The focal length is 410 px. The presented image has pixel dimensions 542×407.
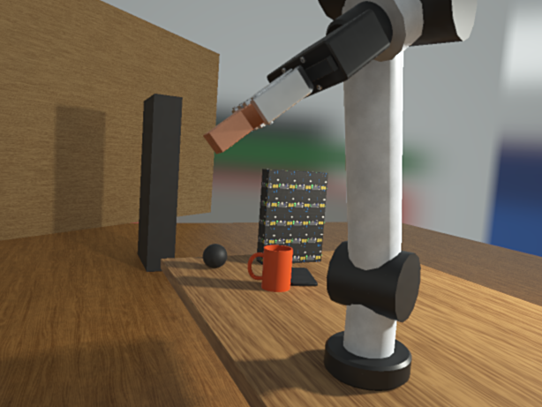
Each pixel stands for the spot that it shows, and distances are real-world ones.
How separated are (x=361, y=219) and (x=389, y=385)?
23.4 centimetres

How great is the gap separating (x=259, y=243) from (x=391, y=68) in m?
0.801

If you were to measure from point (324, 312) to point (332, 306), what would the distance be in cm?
4.0

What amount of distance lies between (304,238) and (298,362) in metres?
0.628

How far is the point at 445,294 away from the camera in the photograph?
1012 millimetres

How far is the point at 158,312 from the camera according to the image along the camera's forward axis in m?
2.447

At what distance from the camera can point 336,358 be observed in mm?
585

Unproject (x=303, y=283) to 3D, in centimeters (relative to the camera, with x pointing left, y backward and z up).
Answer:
(-8.1, -101.6, -20.0)

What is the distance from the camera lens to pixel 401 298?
555 millimetres

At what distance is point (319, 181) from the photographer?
1.240m

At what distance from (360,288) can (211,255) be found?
0.606 meters

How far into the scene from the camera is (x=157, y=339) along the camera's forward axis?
6.871ft

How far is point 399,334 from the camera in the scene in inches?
29.77

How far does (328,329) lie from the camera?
30.01 inches

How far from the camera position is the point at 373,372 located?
1.823 ft

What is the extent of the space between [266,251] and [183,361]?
115.8 cm

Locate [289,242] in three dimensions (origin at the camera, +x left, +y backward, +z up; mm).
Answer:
(-55, -1223, -117)

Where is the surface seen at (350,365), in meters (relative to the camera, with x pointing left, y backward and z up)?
(-0.111, -0.566, -0.226)
